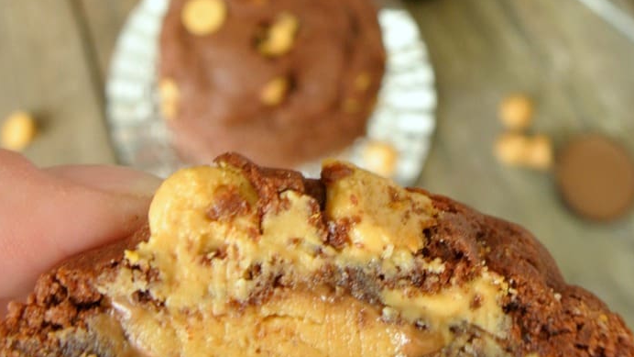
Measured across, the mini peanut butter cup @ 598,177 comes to 23 millimeters.
